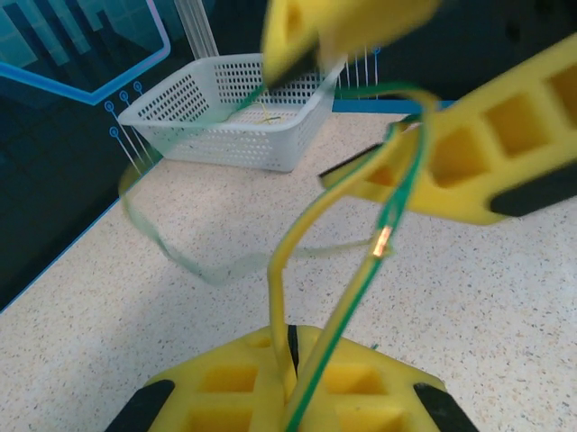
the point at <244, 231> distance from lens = 482 mm
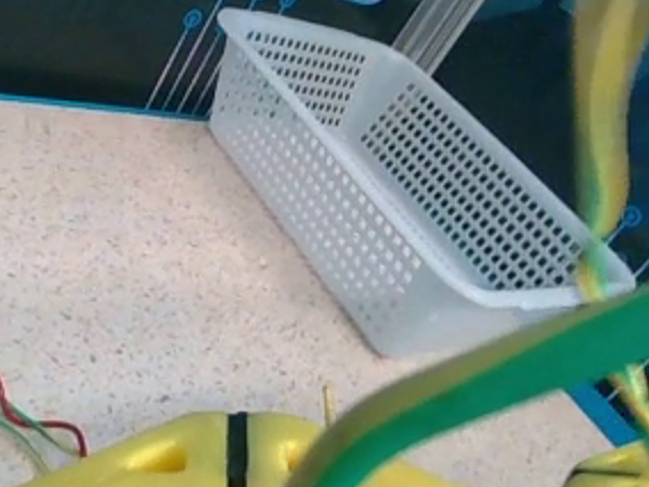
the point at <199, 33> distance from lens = 760 mm
